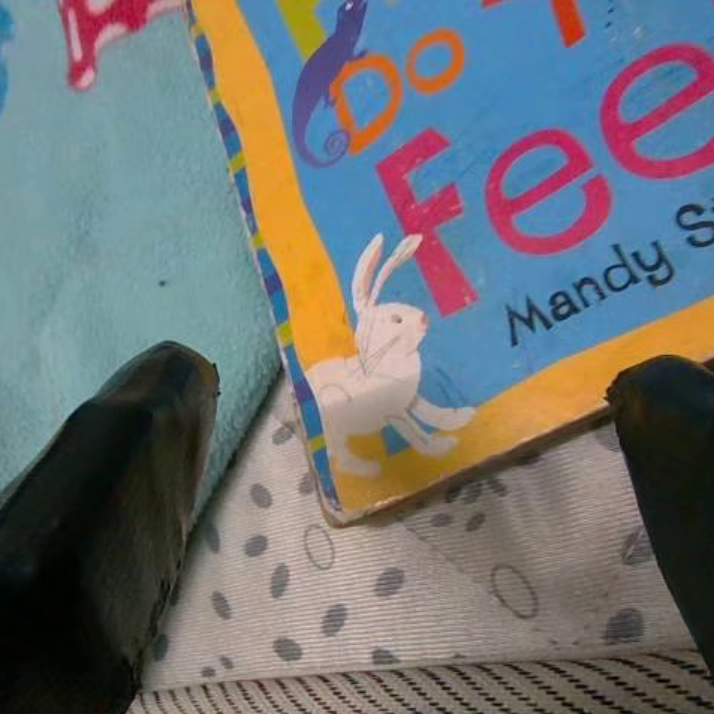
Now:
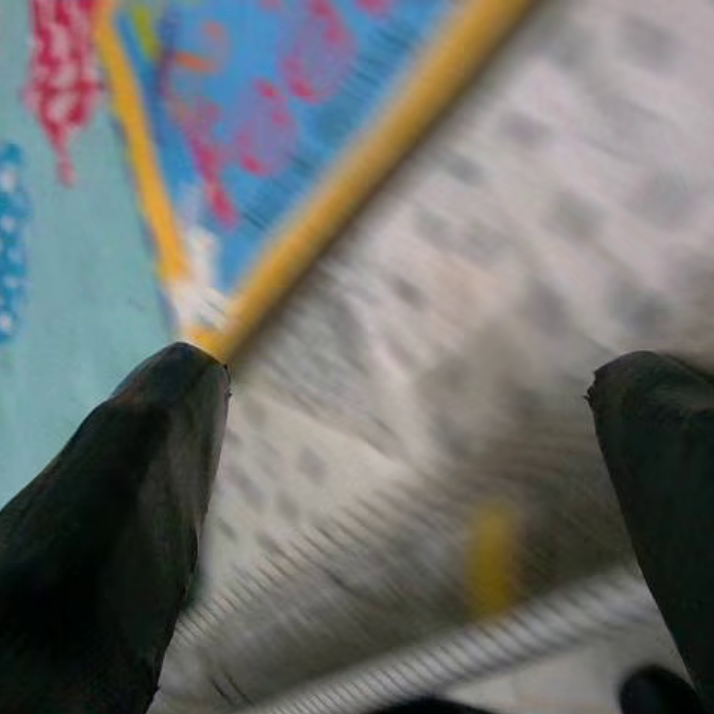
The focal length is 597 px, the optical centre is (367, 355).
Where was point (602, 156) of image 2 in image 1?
out of view
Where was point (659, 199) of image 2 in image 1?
out of view
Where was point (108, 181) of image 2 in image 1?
[155, 113]
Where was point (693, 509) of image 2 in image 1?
on the gripper
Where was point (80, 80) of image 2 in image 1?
out of view
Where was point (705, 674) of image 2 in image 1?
on the gripper
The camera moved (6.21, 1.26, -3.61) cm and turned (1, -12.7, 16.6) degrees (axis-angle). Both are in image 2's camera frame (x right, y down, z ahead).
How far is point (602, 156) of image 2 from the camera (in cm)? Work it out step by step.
In image 1: out of view, so can't triangulate
Depth by eye ≈ 9.4 cm
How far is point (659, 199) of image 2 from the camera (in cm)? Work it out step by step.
In image 1: out of view, so can't triangulate
Depth by eye ≈ 8.7 cm
